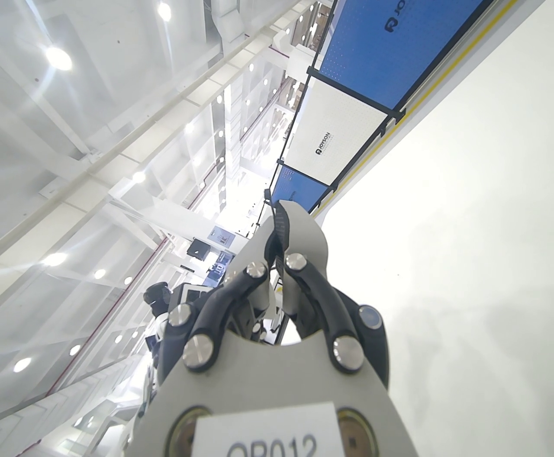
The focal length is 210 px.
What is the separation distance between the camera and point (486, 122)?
0.223 meters

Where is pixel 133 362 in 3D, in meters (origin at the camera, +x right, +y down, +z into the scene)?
(-5.541, 5.398, 7.286)

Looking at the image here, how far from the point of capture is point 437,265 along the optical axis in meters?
0.200

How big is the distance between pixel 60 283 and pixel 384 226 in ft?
26.592

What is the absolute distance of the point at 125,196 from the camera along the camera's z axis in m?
5.023

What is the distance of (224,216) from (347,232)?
26.131ft

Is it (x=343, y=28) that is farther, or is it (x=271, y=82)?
(x=271, y=82)

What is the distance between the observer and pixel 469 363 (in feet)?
0.463

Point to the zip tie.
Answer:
(268,195)

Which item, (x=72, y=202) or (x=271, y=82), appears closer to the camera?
(x=72, y=202)

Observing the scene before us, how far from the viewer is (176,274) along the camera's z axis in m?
7.843

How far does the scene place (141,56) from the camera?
572.3 centimetres

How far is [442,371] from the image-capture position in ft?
0.506

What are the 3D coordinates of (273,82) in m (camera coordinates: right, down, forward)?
(-0.260, -6.173, 8.740)

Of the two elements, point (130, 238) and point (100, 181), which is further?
point (130, 238)

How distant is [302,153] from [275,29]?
27.912 feet

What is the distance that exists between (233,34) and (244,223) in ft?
23.813

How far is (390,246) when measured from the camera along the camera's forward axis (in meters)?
0.285
